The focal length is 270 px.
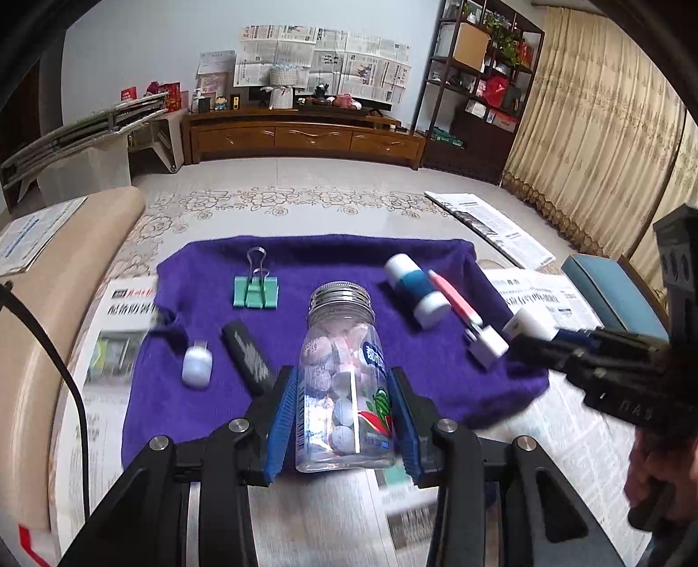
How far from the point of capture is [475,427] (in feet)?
0.589

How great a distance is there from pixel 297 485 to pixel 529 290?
0.391m

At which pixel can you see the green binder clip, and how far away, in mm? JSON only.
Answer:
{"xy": [256, 292], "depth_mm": 242}

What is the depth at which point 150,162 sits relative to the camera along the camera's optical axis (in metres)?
1.484

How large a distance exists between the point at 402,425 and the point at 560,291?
1.555 ft

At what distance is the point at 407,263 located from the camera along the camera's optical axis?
10.84 inches

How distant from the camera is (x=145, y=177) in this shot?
1.440 m

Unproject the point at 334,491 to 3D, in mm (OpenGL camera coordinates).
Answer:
(-9, -136, -143)

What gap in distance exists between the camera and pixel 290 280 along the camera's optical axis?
27.8 centimetres

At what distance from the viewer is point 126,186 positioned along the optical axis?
0.328 m

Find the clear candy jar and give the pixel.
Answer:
(342, 378)

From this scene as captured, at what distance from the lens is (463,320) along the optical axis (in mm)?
275

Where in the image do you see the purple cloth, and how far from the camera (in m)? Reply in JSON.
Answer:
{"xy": [302, 262], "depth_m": 0.294}

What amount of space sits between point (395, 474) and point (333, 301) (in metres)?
0.139

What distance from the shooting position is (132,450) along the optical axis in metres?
0.108

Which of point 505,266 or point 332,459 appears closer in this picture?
point 332,459

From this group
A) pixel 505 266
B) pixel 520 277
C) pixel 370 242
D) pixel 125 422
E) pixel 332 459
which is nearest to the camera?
pixel 332 459

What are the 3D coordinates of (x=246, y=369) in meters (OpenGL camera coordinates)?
(-0.076, -0.063, -0.186)

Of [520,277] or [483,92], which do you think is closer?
[520,277]

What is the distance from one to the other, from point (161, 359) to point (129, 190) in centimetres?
35.3
